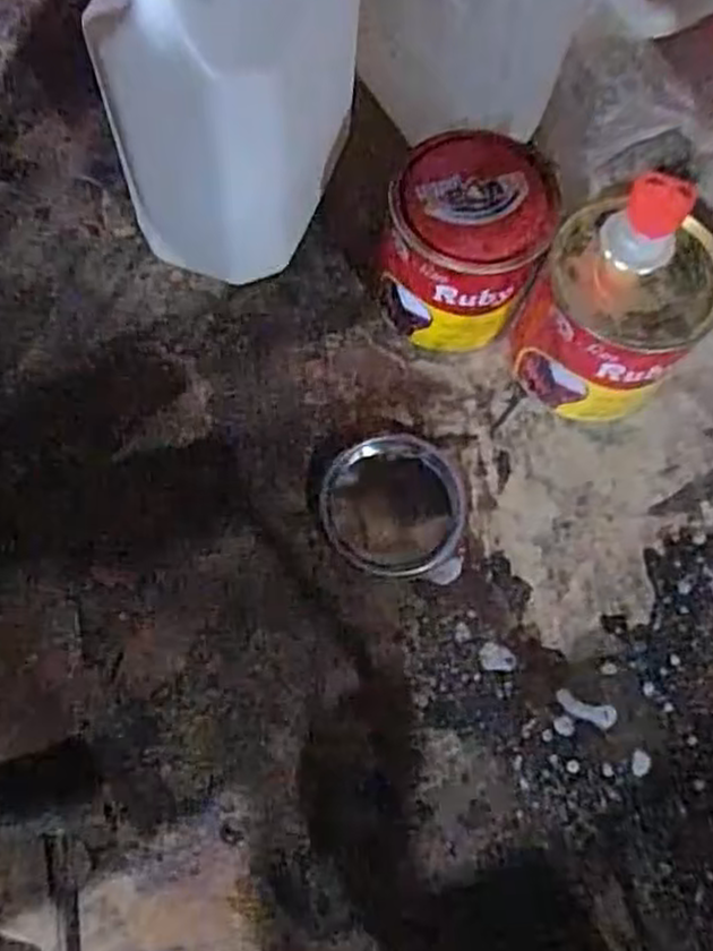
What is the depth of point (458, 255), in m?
0.554
